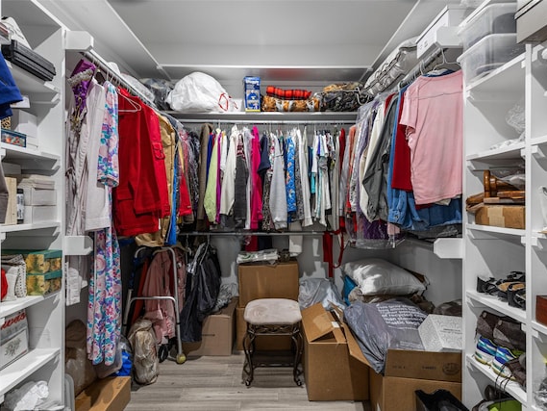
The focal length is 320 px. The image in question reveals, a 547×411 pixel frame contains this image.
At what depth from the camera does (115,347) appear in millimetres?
1732

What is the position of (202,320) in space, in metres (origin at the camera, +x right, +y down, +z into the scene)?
(-0.58, 0.94, 2.61)

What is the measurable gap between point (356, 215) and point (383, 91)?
0.95 m

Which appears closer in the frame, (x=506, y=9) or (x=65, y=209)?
(x=506, y=9)

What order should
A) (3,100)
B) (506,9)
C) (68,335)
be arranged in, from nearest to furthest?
1. (3,100)
2. (506,9)
3. (68,335)

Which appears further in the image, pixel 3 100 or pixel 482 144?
pixel 482 144

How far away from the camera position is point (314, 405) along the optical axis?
201 centimetres

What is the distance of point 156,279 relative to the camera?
2.49 m

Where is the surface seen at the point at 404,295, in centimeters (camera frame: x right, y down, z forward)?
(98, 67, 238)

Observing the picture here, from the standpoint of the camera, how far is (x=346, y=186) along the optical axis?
242 cm

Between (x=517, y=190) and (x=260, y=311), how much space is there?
174 cm

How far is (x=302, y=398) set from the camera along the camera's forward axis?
2.08 m

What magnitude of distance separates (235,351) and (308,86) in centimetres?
253

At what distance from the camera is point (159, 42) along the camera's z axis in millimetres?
2958

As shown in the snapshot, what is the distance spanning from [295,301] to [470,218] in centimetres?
150

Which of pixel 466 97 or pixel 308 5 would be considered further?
pixel 308 5

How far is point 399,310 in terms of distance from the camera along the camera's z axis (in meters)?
1.95

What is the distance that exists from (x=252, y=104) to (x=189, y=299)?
1.72 m

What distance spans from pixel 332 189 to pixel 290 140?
0.53 meters

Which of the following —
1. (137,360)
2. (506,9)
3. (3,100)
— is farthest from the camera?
(137,360)

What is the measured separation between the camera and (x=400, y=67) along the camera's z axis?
197 cm

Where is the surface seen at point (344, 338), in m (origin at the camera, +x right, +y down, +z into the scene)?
(0.46, 0.86, 2.07)

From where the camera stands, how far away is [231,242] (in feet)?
10.3
